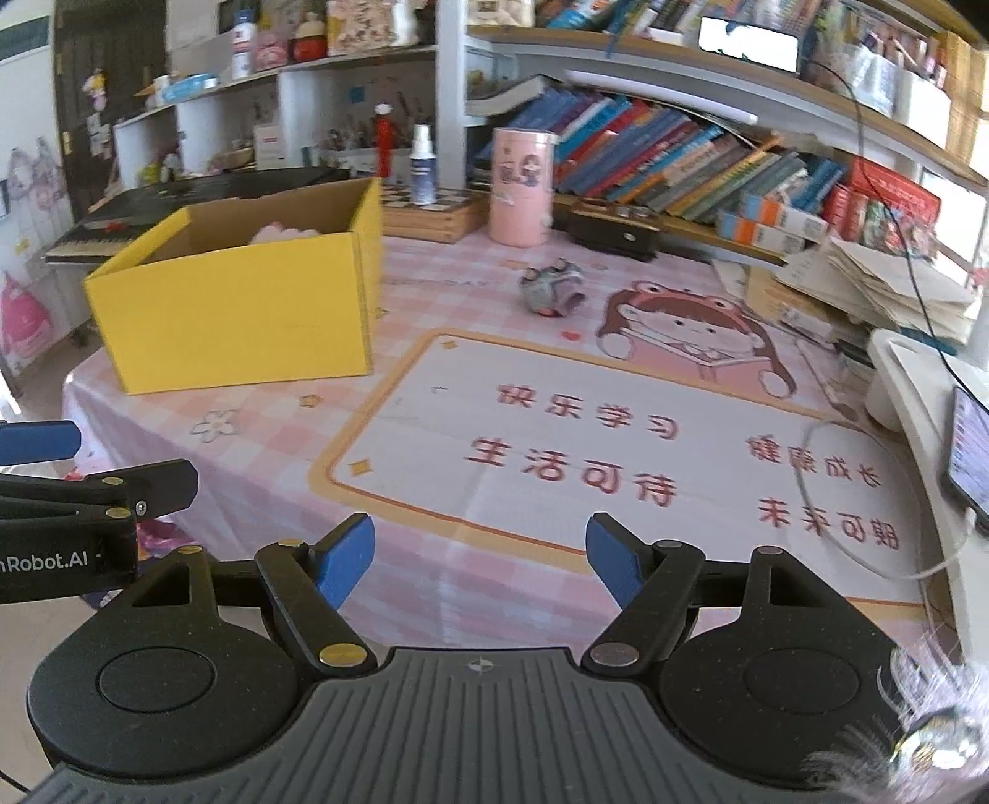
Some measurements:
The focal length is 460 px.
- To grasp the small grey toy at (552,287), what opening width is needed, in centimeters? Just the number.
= 6.3
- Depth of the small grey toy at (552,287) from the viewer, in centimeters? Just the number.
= 41.6
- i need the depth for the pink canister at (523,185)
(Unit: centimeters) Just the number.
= 54.4
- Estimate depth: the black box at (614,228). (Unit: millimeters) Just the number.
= 577
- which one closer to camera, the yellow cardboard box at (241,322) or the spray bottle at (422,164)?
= yellow cardboard box
